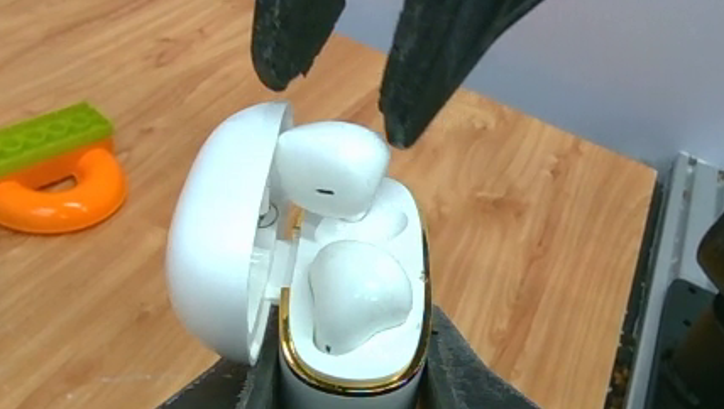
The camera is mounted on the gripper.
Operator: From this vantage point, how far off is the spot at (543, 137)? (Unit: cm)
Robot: 67.7 centimetres
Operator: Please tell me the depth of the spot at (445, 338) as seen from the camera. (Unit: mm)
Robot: 116 millimetres
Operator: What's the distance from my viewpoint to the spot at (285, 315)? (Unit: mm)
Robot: 107 millimetres
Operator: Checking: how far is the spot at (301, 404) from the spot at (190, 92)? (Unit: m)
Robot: 0.535 metres
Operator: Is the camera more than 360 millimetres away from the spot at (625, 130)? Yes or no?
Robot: yes
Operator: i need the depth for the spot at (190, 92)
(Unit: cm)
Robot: 59.9 centimetres
